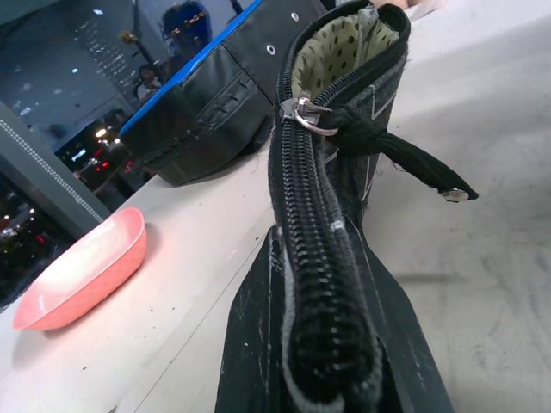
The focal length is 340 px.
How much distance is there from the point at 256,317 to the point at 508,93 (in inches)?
9.98

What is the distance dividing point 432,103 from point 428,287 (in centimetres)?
18.6

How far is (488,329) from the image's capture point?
0.12 meters

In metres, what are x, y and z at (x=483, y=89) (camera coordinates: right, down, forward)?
(0.153, -0.088, 0.251)

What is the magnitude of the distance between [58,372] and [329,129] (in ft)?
0.95

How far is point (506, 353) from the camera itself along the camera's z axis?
11.2cm

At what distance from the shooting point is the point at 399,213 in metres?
0.19

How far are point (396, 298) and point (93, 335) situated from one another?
284 millimetres

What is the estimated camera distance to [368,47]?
0.13 m

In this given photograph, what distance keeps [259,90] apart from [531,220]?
1.035 feet

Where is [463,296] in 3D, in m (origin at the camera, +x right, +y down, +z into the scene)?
(0.075, 0.035, 0.136)

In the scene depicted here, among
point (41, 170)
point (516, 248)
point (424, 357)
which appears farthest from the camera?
point (41, 170)

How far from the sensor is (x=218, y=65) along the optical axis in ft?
1.20

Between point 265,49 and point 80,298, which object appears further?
point 265,49

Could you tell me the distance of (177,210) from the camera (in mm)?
409

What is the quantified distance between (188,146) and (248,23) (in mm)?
163

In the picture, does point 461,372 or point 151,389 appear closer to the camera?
point 461,372

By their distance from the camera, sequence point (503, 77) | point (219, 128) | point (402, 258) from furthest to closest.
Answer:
1. point (219, 128)
2. point (503, 77)
3. point (402, 258)

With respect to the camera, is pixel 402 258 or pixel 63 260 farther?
pixel 63 260

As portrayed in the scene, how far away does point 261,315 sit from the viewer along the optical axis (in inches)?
2.50

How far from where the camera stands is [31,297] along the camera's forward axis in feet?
1.11

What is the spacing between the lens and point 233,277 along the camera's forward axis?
236mm

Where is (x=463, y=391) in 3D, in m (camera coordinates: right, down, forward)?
(0.061, 0.059, 0.110)
